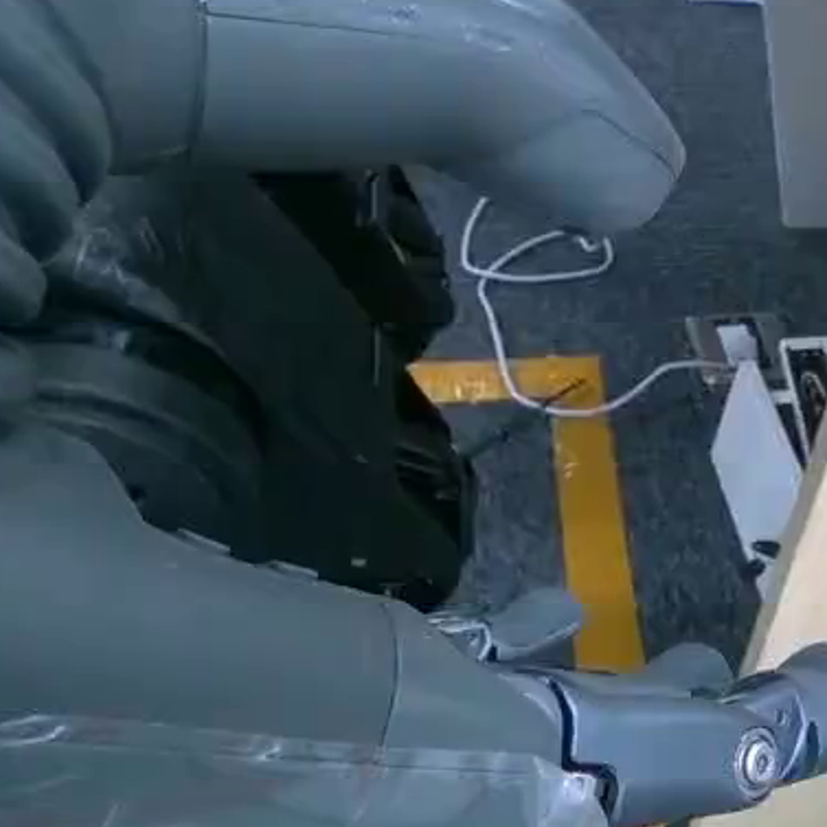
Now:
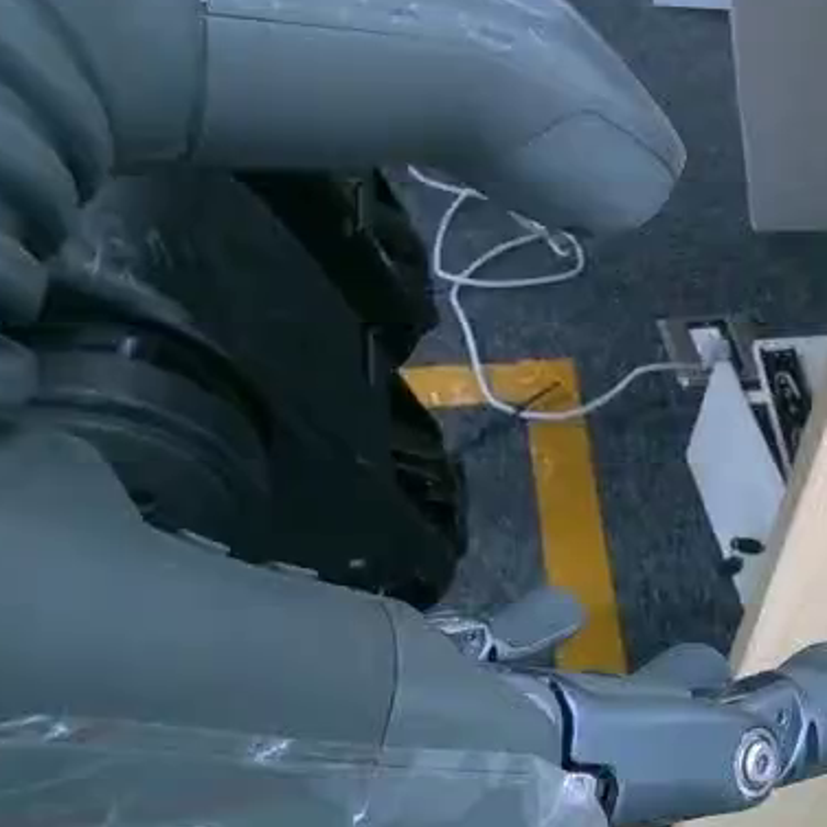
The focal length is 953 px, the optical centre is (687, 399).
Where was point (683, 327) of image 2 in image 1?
[710, 325]
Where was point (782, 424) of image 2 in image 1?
[806, 424]
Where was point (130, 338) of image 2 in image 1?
[122, 334]
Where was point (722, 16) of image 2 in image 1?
[756, 10]
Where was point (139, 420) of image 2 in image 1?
[125, 417]
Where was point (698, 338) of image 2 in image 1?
[725, 336]
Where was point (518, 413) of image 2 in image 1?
[543, 409]
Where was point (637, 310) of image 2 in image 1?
[664, 307]
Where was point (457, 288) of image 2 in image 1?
[484, 282]
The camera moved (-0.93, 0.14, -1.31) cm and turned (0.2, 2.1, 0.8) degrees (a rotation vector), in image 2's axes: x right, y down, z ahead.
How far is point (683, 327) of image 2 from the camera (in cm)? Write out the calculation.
Same point in image 1: (710, 325)
Lens distortion: small
Without the rotation = (710, 325) rotated by (-0.2, -2.1, -0.8) degrees = (674, 328)
Shift in x = 674 - 683 = -9 px, too small to triangulate
Depth ≈ 111.6 cm
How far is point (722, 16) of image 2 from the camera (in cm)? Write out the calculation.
Same point in image 1: (756, 10)
Lens distortion: small
Without the rotation = (756, 10) rotated by (-0.2, -2.1, -0.8) degrees = (716, 14)
Shift in x = 716 - 722 = -6 px, too small to triangulate
Depth ≈ 169.7 cm
